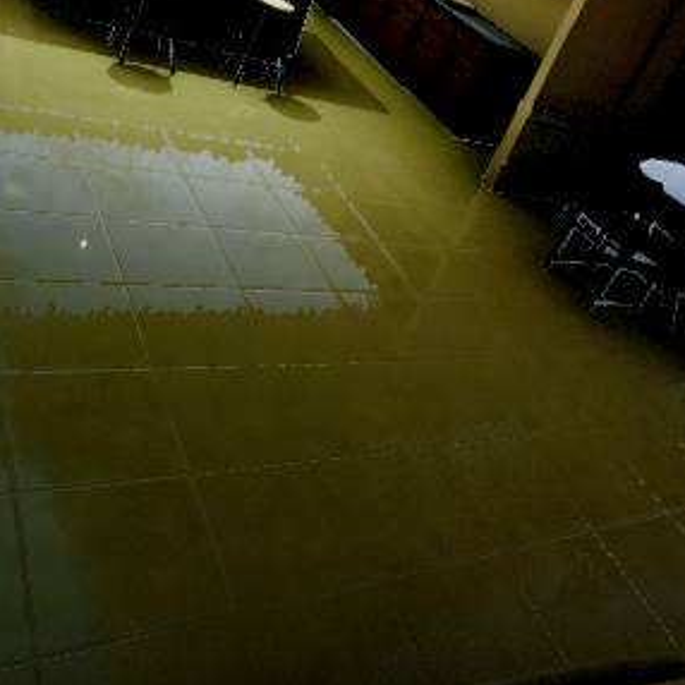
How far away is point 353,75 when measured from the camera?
6.74 metres

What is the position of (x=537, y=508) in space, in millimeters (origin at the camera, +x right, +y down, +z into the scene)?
(780, 634, 3043)

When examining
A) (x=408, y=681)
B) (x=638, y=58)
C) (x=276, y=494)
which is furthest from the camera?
(x=638, y=58)

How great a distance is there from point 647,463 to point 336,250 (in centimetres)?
188

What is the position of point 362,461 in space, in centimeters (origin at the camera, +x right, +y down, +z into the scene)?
(9, 42, 292)

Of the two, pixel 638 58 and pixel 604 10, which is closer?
pixel 604 10

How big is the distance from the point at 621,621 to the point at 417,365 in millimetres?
1333

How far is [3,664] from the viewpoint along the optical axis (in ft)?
6.52

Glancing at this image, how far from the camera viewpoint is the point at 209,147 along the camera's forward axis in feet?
14.8

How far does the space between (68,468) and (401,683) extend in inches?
45.7

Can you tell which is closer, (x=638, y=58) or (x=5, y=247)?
(x=5, y=247)

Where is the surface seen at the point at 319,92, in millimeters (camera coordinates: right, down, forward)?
(-164, -2045, 6033)

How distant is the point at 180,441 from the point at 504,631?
1.22 m

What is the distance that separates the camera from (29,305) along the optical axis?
2.95m

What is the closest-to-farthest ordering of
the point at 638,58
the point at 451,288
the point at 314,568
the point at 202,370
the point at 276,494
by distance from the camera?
1. the point at 314,568
2. the point at 276,494
3. the point at 202,370
4. the point at 451,288
5. the point at 638,58

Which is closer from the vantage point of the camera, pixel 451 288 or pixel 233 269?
pixel 233 269

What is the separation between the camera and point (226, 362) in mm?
3082

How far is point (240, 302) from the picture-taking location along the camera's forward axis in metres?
3.42

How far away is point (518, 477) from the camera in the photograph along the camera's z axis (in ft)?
10.3

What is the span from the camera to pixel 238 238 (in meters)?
3.84

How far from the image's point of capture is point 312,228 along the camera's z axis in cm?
418

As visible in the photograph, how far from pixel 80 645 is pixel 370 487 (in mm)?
1082

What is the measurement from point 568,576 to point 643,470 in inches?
35.8
